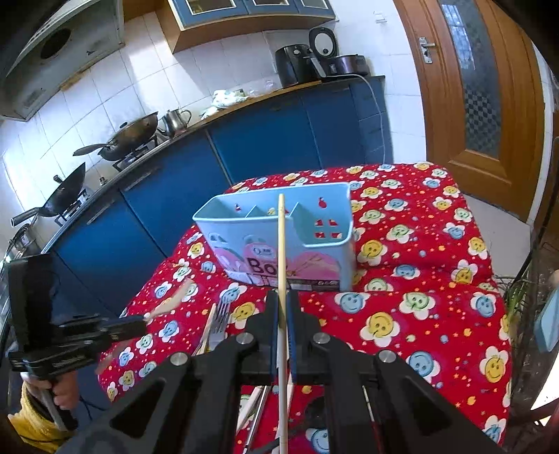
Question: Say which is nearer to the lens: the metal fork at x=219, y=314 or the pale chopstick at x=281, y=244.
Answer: The pale chopstick, by the look of it.

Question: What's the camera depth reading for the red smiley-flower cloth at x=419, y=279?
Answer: Around 21.7 cm.

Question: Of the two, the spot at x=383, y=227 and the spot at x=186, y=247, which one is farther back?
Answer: The spot at x=186, y=247 is deeper.

